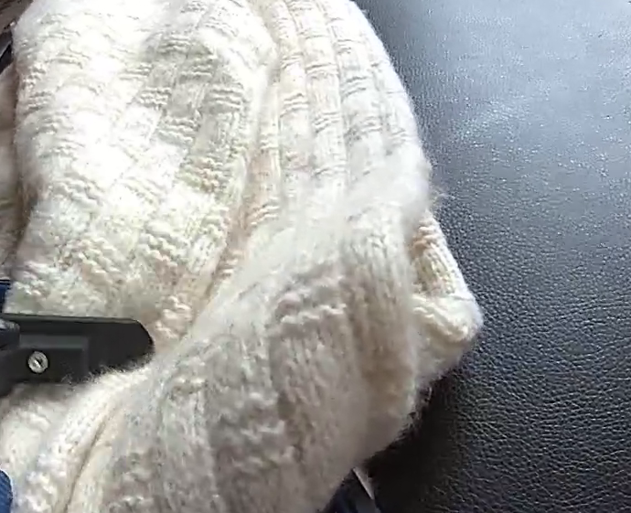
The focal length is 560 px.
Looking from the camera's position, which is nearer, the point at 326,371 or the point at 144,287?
the point at 326,371

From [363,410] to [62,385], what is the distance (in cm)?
7.5

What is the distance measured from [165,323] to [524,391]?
110 millimetres

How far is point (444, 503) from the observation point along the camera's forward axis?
0.491ft

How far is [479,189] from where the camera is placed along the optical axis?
0.215 m

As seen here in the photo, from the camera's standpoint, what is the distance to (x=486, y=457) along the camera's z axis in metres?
0.155

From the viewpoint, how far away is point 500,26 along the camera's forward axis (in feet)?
0.892

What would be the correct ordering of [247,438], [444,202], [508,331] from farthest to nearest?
[444,202], [508,331], [247,438]

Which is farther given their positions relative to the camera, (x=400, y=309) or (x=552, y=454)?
(x=552, y=454)

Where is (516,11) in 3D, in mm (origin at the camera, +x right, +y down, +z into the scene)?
(118, -134, 277)

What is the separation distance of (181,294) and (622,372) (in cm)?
13.8

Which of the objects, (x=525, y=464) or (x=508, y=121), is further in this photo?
(x=508, y=121)

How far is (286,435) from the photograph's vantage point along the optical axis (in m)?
0.090

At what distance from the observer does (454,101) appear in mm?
248

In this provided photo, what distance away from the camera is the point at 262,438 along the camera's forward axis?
0.090 m

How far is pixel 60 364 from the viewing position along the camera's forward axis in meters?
0.123

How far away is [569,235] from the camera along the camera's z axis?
7.52 inches

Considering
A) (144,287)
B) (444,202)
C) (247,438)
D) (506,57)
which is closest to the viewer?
(247,438)

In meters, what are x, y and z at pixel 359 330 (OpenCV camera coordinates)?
(0.008, 0.012, 0.094)

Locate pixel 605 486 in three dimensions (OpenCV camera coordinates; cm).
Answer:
(8.9, 6.1, 13.9)

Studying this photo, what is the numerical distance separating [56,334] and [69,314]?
0.043ft

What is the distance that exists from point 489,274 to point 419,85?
4.41 inches
